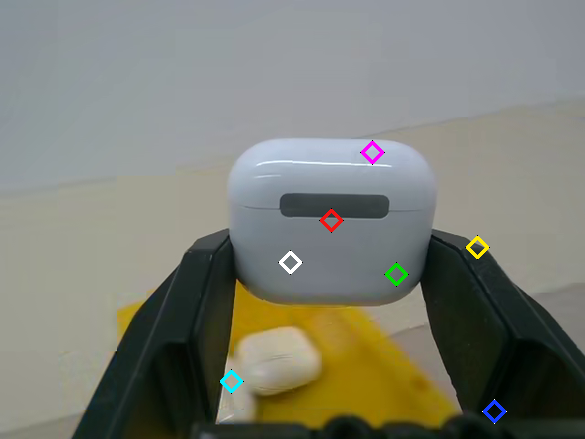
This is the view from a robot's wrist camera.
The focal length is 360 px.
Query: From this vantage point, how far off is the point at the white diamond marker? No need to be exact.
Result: about 9 centimeters
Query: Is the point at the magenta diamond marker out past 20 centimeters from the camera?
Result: no
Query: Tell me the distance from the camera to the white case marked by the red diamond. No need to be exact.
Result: about 8 centimeters
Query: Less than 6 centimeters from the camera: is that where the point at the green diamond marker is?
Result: no
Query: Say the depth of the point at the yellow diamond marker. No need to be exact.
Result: about 8 centimeters
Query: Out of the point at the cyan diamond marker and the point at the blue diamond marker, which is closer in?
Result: the point at the blue diamond marker
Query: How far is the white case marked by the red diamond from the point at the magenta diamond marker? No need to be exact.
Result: about 2 centimeters
